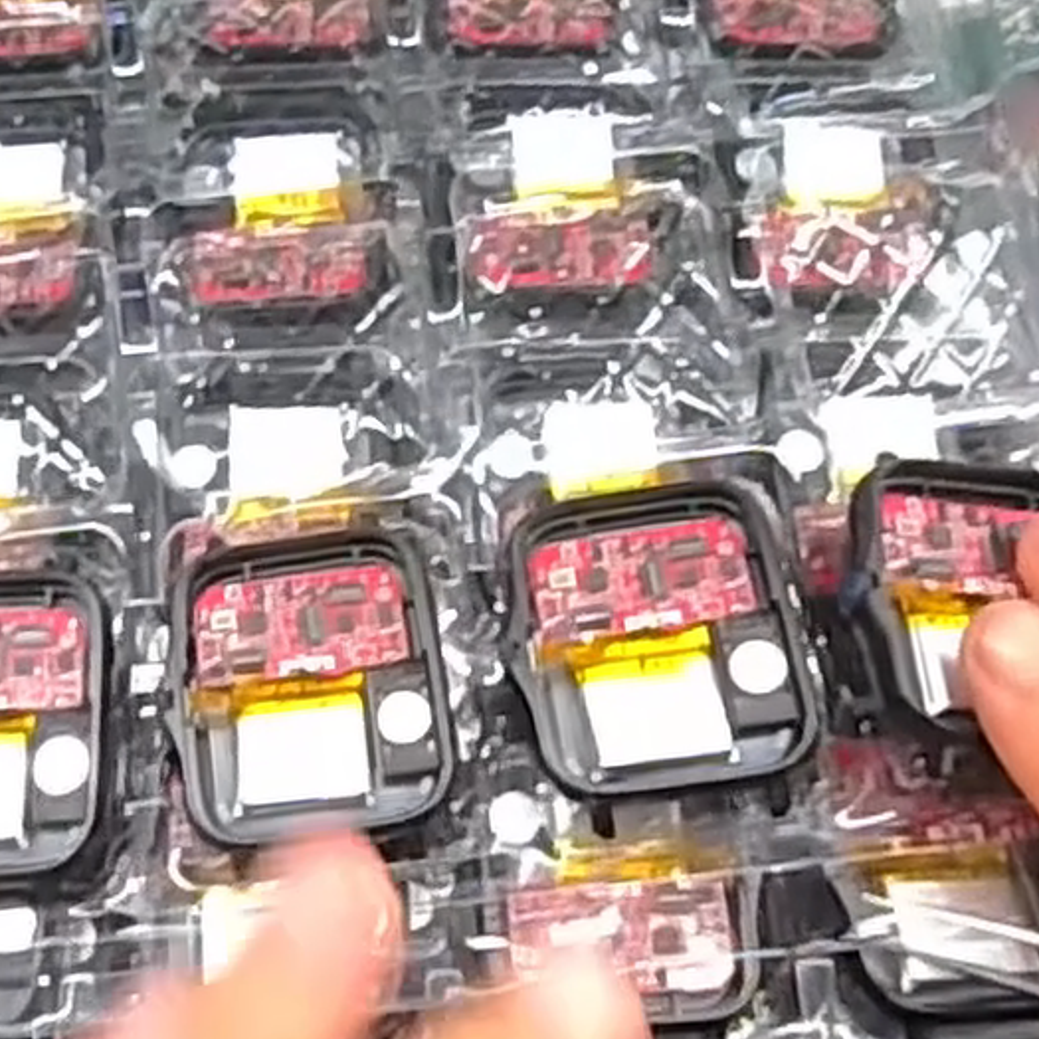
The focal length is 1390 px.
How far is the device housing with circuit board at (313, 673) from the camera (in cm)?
19.5
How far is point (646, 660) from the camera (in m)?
0.189
